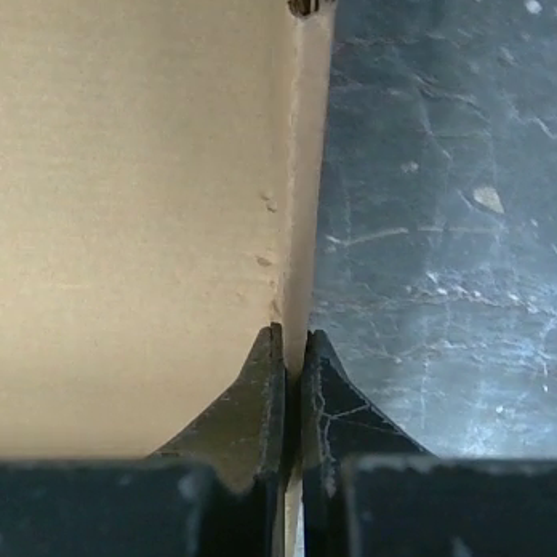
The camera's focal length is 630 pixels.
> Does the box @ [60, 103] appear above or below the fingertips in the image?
Above.
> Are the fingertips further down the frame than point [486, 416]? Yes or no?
No.
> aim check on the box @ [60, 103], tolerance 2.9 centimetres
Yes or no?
No.
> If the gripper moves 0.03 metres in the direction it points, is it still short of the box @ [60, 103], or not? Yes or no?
Yes.
